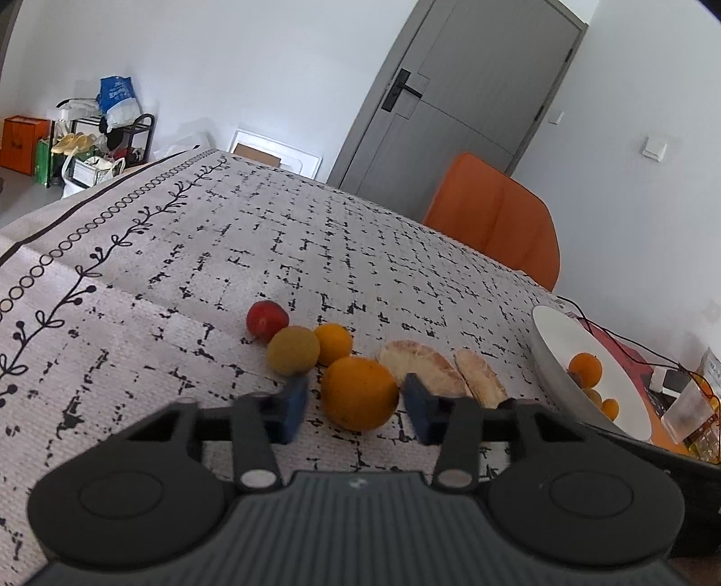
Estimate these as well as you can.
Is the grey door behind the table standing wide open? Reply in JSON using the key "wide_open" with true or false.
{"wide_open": false}

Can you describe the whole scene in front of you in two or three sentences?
My black gripper is facing a table covered with a light cloth that has a small dark pattern, with several round fruit-like items and two flat tan pieces on it. A white bowl holding more round items sits on the right, and an orange chair back shows beyond the table. In the background there are white walls, a grey door with a black handle, and a black rack with bags and other things around it.

Looking at this photo, what's the depth of the white bowl at (554, 338)? Answer in inches.
approximately 13.8 inches

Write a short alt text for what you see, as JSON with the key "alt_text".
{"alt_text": "A black gripper in front of an orange fruit and other small items on a patterned tablecloth, with a white bowl to the right and a grey door behind."}

how far is it the large orange at (359, 392) to the point at (412, 233)
Answer in inches.
approximately 14.2 inches

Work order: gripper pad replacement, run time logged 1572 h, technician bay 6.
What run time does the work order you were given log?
1572 h

